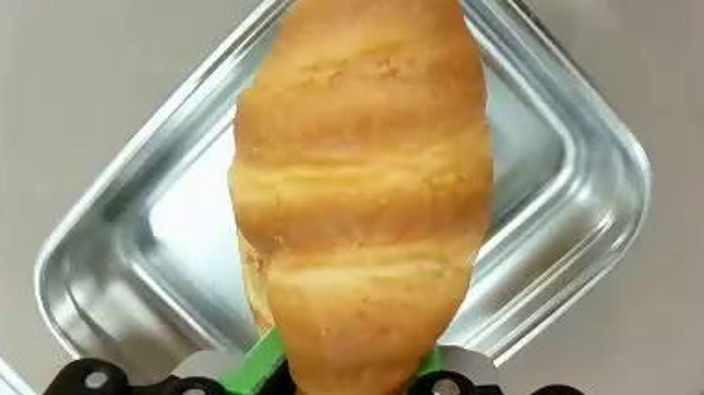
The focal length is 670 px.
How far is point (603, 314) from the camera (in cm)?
25.3
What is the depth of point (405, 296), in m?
0.107
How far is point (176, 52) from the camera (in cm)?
24.3
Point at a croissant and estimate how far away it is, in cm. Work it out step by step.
Location: (363, 163)
Opposite edges: (239, 225), (486, 225)
Apparent size = 486 − 239 = 247 px
Physical size ≈ 4.3 cm
Depth = focal length × physical size / apparent size = 670 × 4.3 / 247 = 11.7 cm
